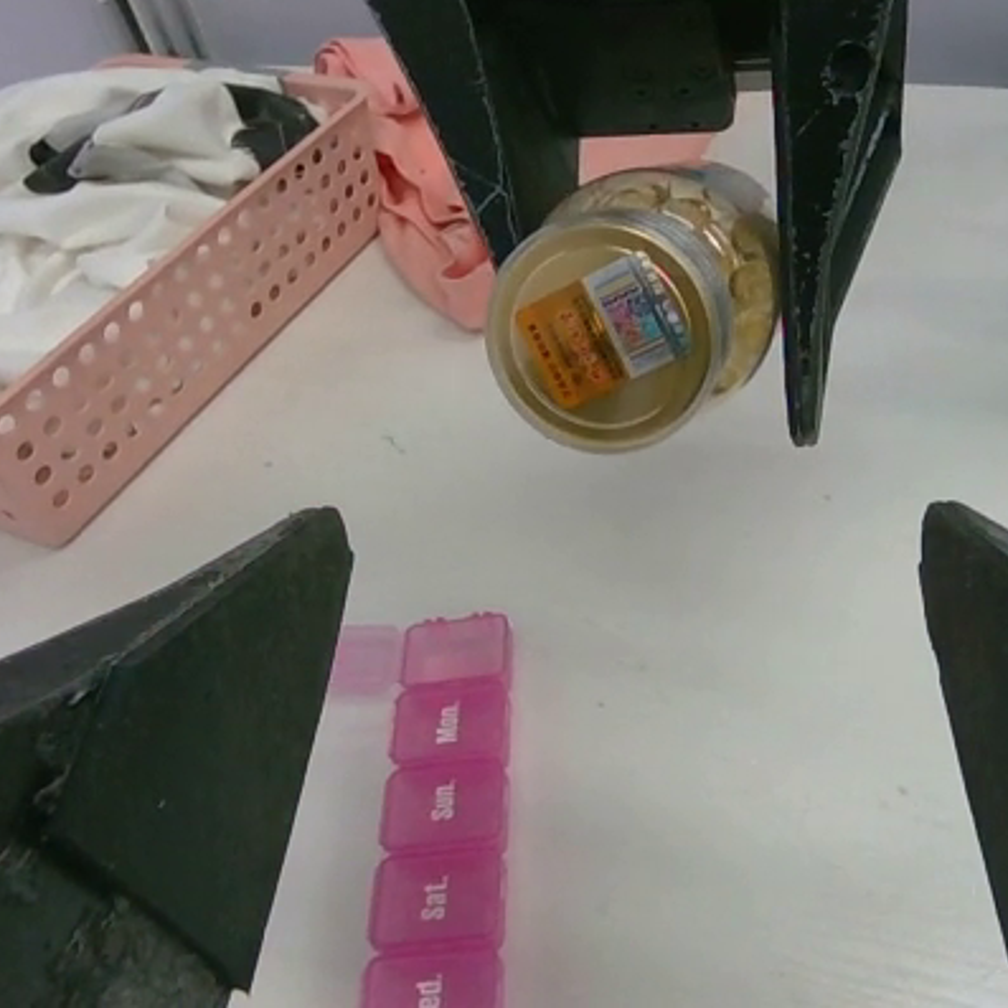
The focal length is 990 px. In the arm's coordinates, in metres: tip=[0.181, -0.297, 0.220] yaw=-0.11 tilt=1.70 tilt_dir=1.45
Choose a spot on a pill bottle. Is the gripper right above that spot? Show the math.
Pill bottle: pixel (633, 311)
Going straight down, the gripper lands at: (732, 978)
Gap right in the image ≈ 0.004 m
Gap up in the image ≈ 0.029 m
Image right, in the arm's axes = (cos(yaw), sin(yaw)) = (cos(-0.11), sin(-0.11)) = (0.994, -0.110)
Image up, in the arm's axes = (-sin(yaw), cos(yaw)) = (0.110, 0.994)
Move = gap right * image right + gap up * image up = 0.004 * (0.994, -0.110) + 0.029 * (0.110, 0.994) = (0.007, 0.028) m
New position = tip + move = (0.181, -0.297) + (0.007, 0.028) = (0.188, -0.269) m
Length of the move = sqrt(0.007^2 + 0.028^2) = 0.029 m
Lined up (within 0.02 m)? 0.029 >= 0.02, so no
